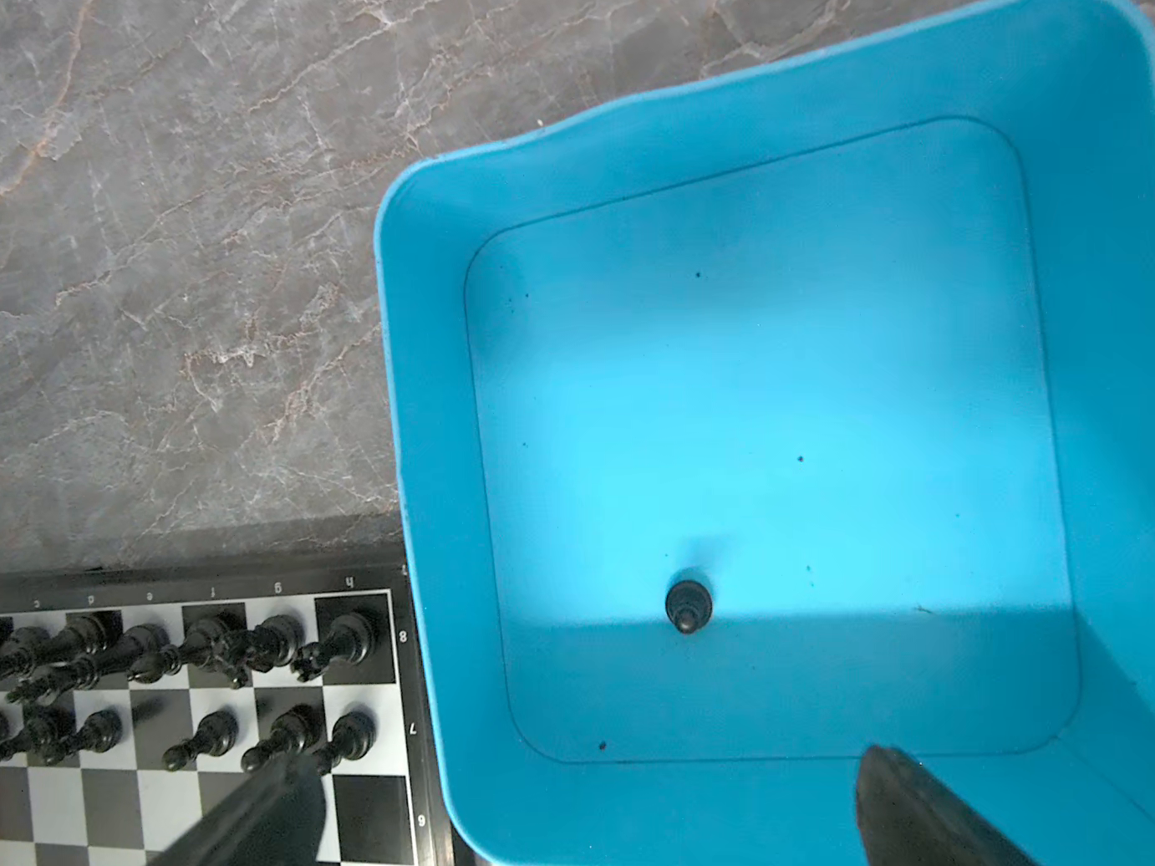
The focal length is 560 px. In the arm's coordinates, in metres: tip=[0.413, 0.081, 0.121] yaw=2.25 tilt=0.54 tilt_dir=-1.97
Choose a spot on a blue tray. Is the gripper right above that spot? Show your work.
Blue tray: at (1149, 395)
Going straight down, the gripper lands at: (663, 615)
Offset right in the image: about 0.115 m
Offset up in the image: about 0.064 m
Image right, in the arm's axes = (cos(yaw), sin(yaw)) = (cos(2.25), sin(2.25)) = (-0.628, 0.778)
Image up, in the arm's axes = (-sin(yaw), cos(yaw)) = (-0.778, -0.628)
Move = offset right * image right + offset up * image up = 0.115 * (-0.628, 0.778) + 0.064 * (-0.778, -0.628) = (-0.122, 0.049) m
New position = tip + move = (0.413, 0.081) + (-0.122, 0.049) = (0.291, 0.130) m
Length of the move = sqrt((-0.122)^2 + 0.049^2) = 0.131 m
Lined up (within 0.02 m)? 0.131 >= 0.02, so no
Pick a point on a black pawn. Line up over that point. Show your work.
Black pawn: at (689, 604)
Going straight down, the gripper lands at: (663, 615)
Offset right in the image: about 0.010 m
Offset up in the image: about 0.007 m
Image right, in the arm's axes = (cos(yaw), sin(yaw)) = (cos(2.25), sin(2.25)) = (-0.628, 0.778)
Image up, in the arm's axes = (-sin(yaw), cos(yaw)) = (-0.778, -0.628)
Move = offset right * image right + offset up * image up = 0.010 * (-0.628, 0.778) + 0.007 * (-0.778, -0.628) = (-0.012, 0.003) m
New position = tip + move = (0.413, 0.081) + (-0.012, 0.003) = (0.401, 0.084) m
Length of the move = sqrt((-0.012)^2 + 0.003^2) = 0.012 m
Already lined up (within 0.02 m)? 0.012 < 0.02, so yes
